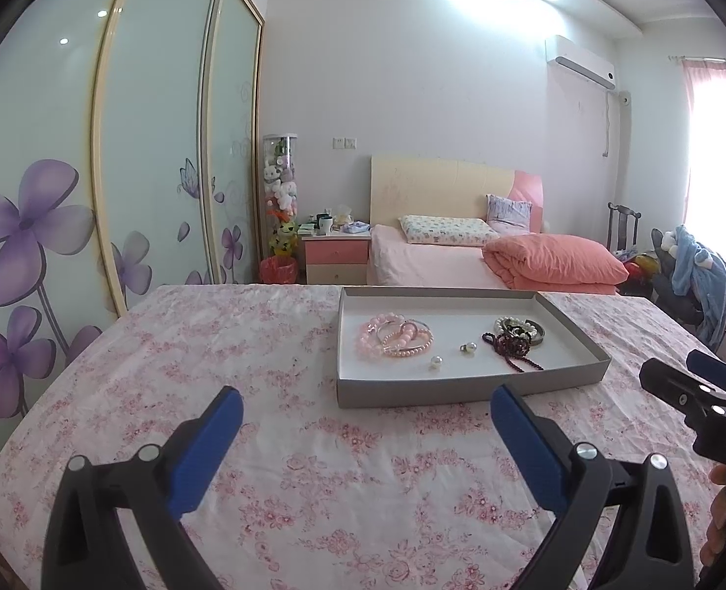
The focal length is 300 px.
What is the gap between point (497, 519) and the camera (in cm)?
15.6

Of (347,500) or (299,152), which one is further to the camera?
(299,152)

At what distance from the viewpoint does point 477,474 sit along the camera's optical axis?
0.642 ft

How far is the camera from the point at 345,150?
2105 millimetres

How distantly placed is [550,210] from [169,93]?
2.923m

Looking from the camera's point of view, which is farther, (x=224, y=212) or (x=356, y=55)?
(x=356, y=55)

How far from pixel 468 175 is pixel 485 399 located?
2252mm

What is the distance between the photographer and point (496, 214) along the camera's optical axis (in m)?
2.133

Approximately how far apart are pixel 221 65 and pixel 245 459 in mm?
1894

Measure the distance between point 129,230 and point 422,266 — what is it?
1356 mm

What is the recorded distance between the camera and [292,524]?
0.158 meters

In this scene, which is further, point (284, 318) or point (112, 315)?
point (112, 315)

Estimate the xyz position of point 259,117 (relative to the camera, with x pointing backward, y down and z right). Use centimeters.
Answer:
(-194.2, -137.4, -80.0)

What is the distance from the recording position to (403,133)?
206.1cm

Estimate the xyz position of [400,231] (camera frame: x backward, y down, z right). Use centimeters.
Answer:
(-214.9, -46.2, 27.3)

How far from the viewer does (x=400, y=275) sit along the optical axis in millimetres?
1424

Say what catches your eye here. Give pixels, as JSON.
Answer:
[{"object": "air conditioner", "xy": [583, 62]}]

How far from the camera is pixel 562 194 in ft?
7.398
